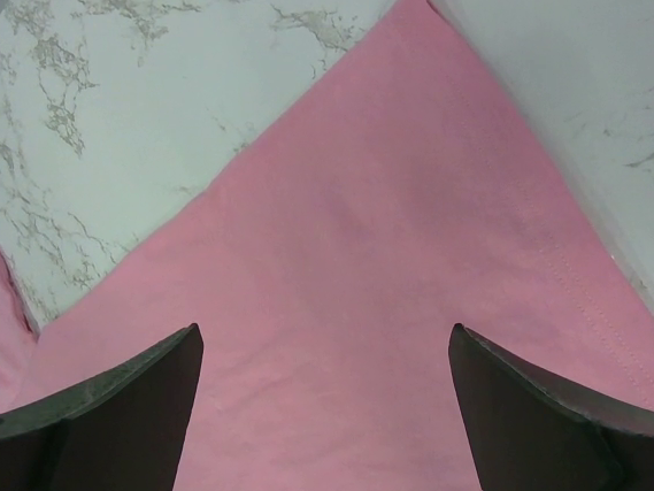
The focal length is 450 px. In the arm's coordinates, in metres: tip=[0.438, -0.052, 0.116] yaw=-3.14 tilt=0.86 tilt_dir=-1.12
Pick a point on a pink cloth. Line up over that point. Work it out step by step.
Pink cloth: at (399, 209)
Where the gripper would land: (411, 296)
Gap right in the picture ~ -0.007 m
Gap up in the picture ~ 0.045 m
Picture right, in the arm's axes = (cos(yaw), sin(yaw)) = (cos(-3.14), sin(-3.14)) = (-1.000, -0.002)
Picture up, in the arm's axes = (-sin(yaw), cos(yaw)) = (0.002, -1.000)
Move = gap right * picture right + gap up * picture up = -0.007 * (-1.000, -0.002) + 0.045 * (0.002, -1.000) = (0.007, -0.045) m
New position = tip + move = (0.438, -0.052) + (0.007, -0.045) = (0.445, -0.097) m
Distance to move = sqrt(0.007**2 + (-0.045)**2) = 0.046 m
Lined up to begin with (within 0.02 m)? 0.046 >= 0.02, so no
